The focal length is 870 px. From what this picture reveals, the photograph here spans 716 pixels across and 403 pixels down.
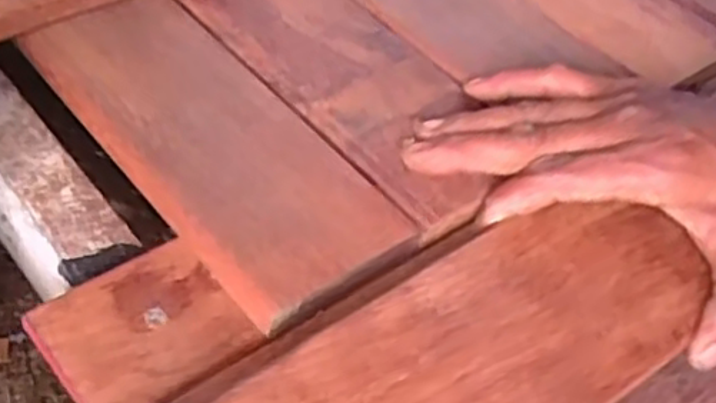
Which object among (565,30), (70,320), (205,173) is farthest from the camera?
(565,30)

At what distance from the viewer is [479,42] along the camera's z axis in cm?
50.5

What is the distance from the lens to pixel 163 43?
447 millimetres

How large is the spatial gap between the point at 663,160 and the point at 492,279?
86mm

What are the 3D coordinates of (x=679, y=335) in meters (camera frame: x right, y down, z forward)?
(0.130, 0.056, 0.404)

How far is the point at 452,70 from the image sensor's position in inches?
19.04

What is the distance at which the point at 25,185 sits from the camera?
399 mm

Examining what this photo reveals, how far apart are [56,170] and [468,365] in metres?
0.211

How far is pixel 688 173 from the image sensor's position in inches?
15.75

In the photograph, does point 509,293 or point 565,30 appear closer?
point 509,293

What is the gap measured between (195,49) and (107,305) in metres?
0.156

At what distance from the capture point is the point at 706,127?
41.9cm

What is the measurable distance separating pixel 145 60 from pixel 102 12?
4.3 centimetres

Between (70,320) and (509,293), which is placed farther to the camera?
(509,293)

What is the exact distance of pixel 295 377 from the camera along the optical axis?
33.8 cm

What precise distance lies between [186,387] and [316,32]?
0.222m

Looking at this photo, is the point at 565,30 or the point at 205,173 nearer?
the point at 205,173

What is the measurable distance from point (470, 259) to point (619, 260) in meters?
0.069

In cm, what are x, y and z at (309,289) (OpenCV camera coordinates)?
(-2.2, 3.7, 36.8)

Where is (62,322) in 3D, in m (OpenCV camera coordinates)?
(-0.123, 0.051, 0.345)

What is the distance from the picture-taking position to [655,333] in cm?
40.0

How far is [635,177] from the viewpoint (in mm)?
404

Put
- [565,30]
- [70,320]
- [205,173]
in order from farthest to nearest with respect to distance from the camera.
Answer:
[565,30]
[205,173]
[70,320]
